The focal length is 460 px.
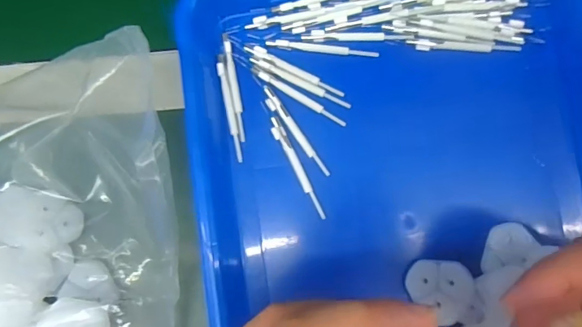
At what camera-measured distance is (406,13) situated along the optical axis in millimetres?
290

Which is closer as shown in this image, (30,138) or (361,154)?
(30,138)

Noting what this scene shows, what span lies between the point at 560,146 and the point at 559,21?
0.076 metres

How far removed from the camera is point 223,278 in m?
0.274

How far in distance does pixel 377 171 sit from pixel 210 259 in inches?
4.67

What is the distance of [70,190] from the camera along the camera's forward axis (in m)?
0.253

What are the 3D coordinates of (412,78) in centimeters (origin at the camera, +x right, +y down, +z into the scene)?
(7.7, -5.4, 29.6)

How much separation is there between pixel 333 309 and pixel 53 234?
0.662 feet

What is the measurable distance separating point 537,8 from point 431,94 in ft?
0.270

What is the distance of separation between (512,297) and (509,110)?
0.461ft

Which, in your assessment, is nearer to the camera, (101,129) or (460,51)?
(101,129)

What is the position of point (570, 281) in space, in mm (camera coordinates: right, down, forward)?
(112, 47, 186)

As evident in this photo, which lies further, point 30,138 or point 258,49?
point 258,49

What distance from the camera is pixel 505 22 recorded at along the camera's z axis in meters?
0.290

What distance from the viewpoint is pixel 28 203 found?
0.284 meters

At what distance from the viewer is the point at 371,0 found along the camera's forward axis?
11.62 inches

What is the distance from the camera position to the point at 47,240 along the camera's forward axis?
28.8 cm

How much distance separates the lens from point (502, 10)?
29.1 centimetres

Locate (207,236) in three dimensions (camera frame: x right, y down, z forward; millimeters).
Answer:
(-48, 42, 270)

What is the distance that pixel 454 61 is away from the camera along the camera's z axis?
29.4 centimetres

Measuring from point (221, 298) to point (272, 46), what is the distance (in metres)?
0.158
